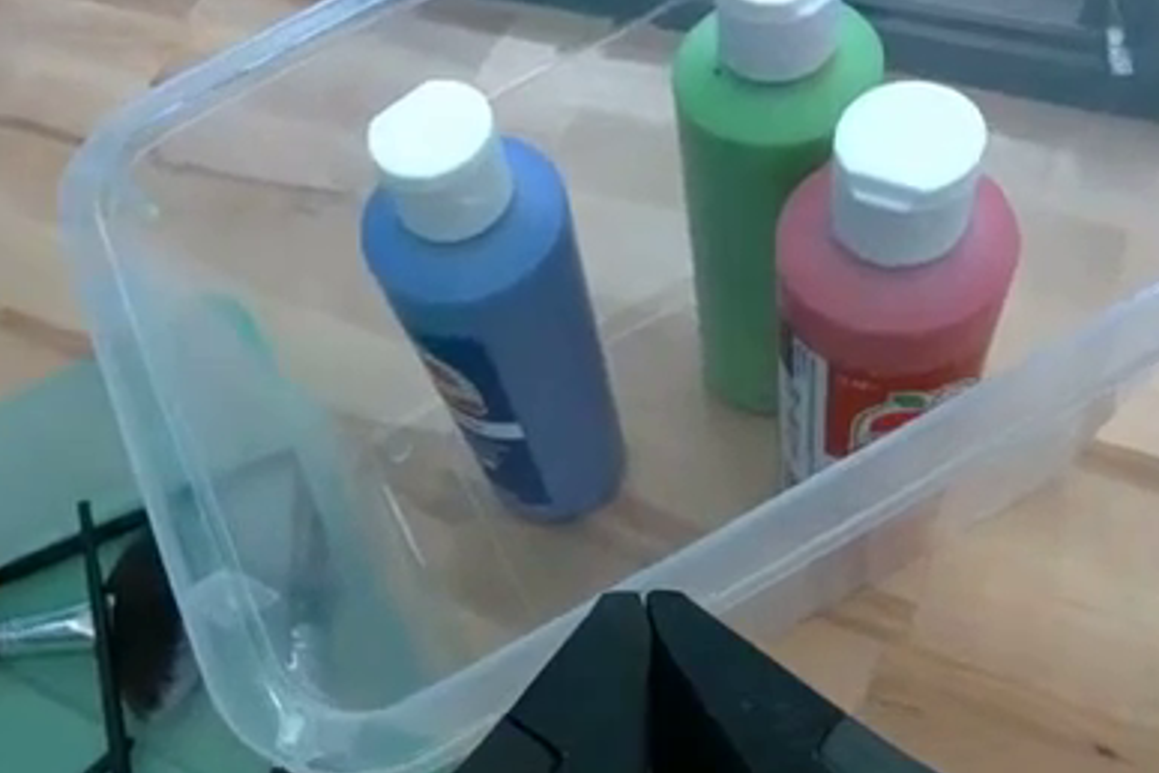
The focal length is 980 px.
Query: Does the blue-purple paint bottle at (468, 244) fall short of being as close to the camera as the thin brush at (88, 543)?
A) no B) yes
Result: A) no
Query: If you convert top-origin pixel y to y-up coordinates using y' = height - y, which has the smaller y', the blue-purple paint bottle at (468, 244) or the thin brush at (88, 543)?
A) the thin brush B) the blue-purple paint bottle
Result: A) the thin brush
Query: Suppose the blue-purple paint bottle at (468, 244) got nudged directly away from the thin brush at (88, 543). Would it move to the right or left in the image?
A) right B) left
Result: A) right
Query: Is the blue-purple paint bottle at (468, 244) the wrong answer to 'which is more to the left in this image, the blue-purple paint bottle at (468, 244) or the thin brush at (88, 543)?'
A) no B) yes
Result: B) yes
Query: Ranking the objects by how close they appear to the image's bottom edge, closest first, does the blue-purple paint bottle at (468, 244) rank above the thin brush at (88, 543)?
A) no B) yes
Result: A) no
